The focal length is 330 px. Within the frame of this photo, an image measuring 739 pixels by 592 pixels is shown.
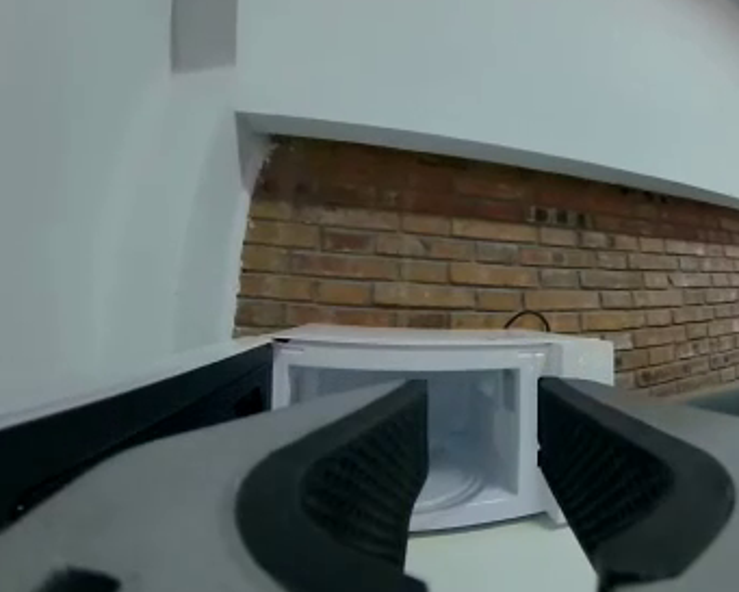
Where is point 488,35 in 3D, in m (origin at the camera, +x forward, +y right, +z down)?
(0.631, 0.267, -0.669)

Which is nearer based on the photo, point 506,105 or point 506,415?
point 506,415

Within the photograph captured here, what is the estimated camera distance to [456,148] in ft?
2.210

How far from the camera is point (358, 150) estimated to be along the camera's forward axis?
31.36 inches

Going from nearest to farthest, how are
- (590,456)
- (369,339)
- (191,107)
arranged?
(590,456) → (369,339) → (191,107)

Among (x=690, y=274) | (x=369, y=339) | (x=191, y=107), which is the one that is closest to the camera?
(x=369, y=339)

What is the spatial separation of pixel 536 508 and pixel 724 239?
124.6 centimetres

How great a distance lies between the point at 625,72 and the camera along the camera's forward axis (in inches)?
24.73

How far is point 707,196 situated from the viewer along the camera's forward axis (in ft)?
2.128

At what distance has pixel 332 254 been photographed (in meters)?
0.784

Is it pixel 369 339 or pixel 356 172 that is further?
pixel 356 172

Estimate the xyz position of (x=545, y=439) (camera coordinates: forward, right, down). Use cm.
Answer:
(10.4, 5.8, 5.4)

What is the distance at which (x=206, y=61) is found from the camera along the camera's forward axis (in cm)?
58.5

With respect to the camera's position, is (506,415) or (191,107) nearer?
(506,415)

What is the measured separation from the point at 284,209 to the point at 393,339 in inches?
20.45

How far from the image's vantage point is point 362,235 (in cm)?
78.4

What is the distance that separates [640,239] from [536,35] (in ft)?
2.327

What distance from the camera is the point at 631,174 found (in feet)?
2.079

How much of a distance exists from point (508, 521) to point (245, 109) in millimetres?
855

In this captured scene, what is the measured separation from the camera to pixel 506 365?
38.6 cm

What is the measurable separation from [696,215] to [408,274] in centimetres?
106.9

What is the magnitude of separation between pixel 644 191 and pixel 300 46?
1.102 metres

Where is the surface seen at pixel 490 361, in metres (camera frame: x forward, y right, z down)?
(0.388, 0.144, 0.085)
